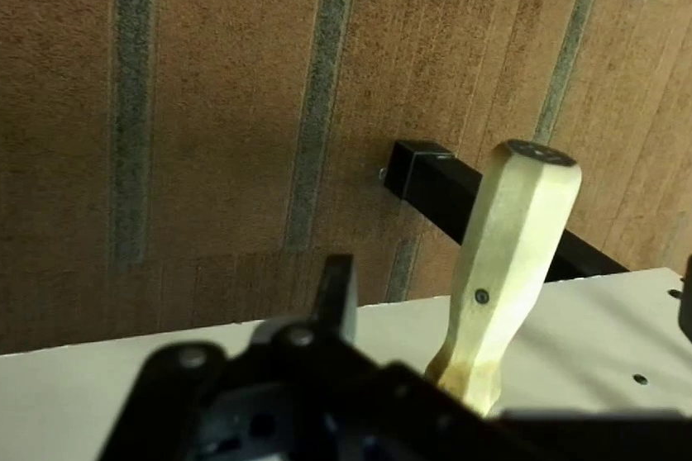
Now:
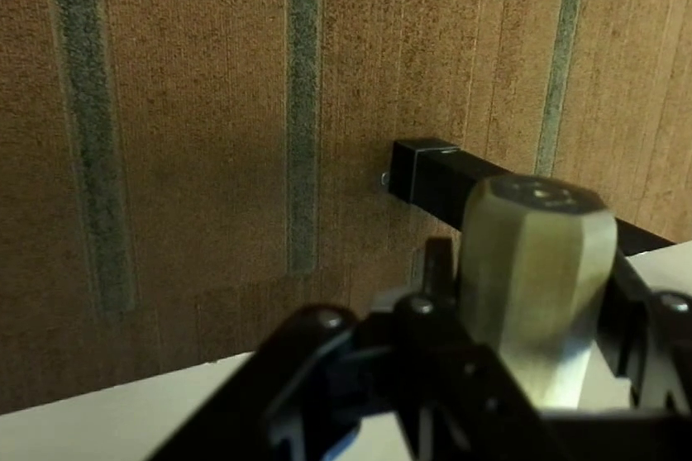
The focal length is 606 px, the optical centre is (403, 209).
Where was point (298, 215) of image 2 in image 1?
[299, 197]
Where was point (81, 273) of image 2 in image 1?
[101, 225]
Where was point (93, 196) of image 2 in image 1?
[121, 158]
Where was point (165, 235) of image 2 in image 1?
[180, 201]
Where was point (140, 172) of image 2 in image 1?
[165, 142]
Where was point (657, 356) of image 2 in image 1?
on the gripper
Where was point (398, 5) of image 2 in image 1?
[416, 19]
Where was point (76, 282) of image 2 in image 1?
[95, 232]
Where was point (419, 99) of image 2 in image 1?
[423, 106]
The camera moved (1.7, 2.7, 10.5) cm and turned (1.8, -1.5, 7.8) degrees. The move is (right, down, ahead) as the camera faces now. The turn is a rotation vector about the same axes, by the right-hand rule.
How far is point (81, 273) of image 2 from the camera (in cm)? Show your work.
Same point in image 1: (101, 225)
Lens distortion: small
With the camera's turn undone = (101, 225) rotated by (-1.8, 1.5, -7.8) degrees = (126, 283)
Disparity in x = 126 − 81 = 45 px
Pixels from centre = 126 − 403 = -277 px
Depth = (focal length × move right − pixels from centre × move ahead) / disparity = (606 × 1.7 − (-277) × 10.5) / 45 = (1030.2 − (-2908.5)) / 45 = 3938.7 / 45 = 87.5 cm
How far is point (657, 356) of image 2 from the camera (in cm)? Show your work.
Same point in image 1: it moves with the camera, so can't triangulate
Depth ≈ 11.5 cm
